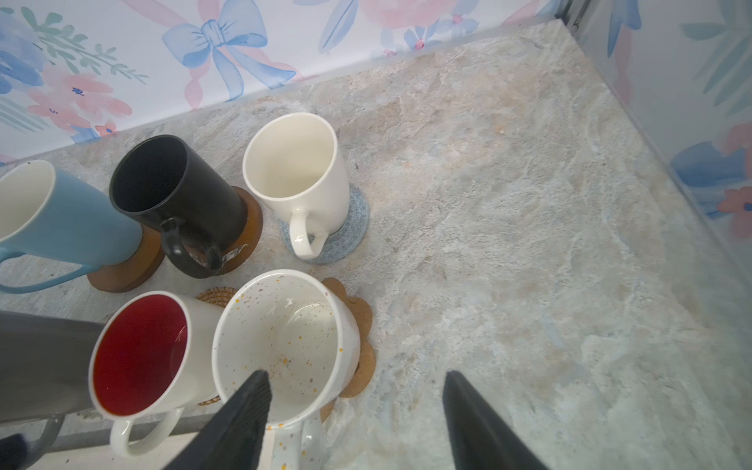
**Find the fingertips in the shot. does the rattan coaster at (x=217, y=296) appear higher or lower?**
higher

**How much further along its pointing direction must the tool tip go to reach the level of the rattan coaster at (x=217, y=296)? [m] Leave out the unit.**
0.176

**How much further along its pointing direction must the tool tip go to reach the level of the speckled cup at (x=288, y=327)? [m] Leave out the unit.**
0.132

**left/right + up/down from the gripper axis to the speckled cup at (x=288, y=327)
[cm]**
6.3 to the left, 10.5 down

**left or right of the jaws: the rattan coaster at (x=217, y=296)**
left

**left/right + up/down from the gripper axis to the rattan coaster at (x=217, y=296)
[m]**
0.151 to the left, 0.104 down

